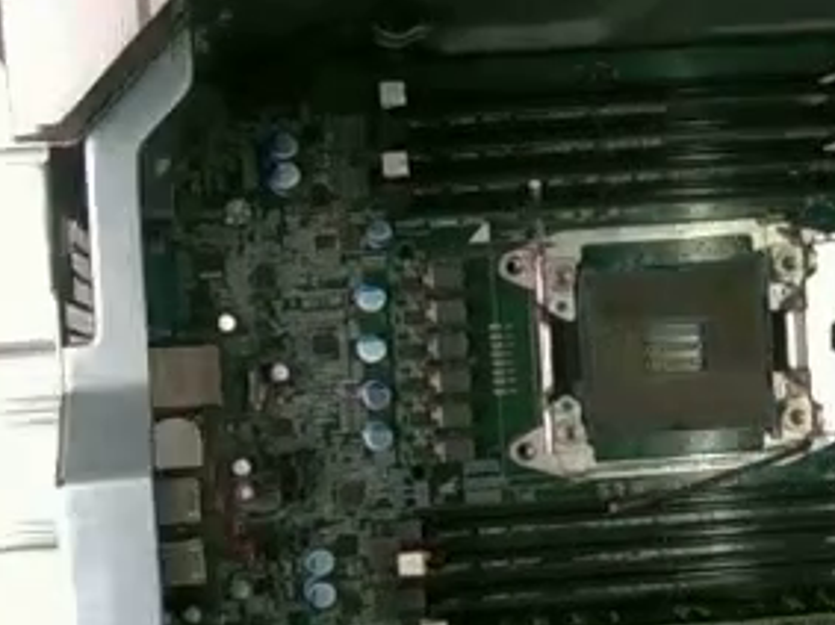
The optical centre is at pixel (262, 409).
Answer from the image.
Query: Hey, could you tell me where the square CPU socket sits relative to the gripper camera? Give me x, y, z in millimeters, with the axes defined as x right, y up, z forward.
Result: (124, 22, 350)
